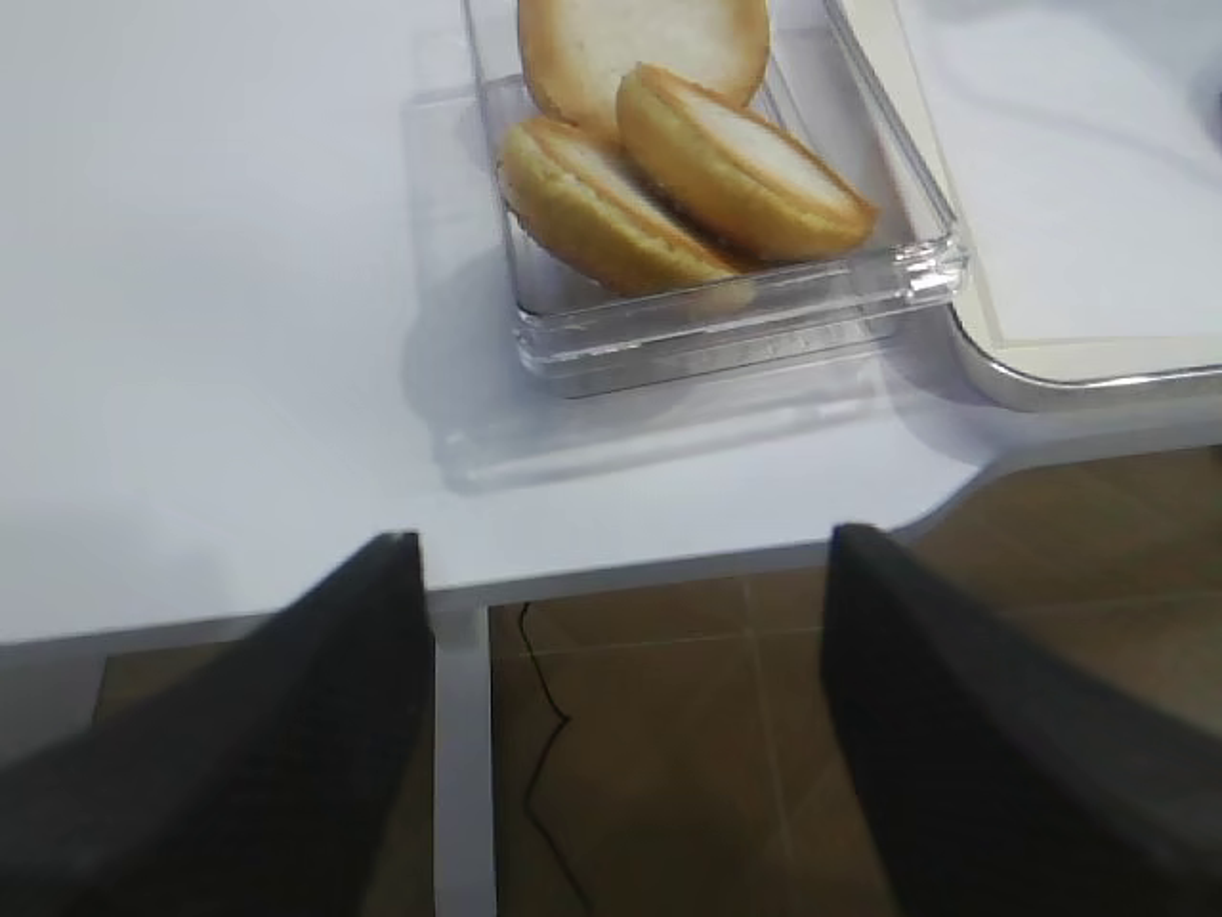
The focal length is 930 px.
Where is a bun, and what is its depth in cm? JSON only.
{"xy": [739, 176], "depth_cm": 27.5}
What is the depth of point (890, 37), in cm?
41.7
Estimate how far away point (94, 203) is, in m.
0.39
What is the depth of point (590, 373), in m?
0.30
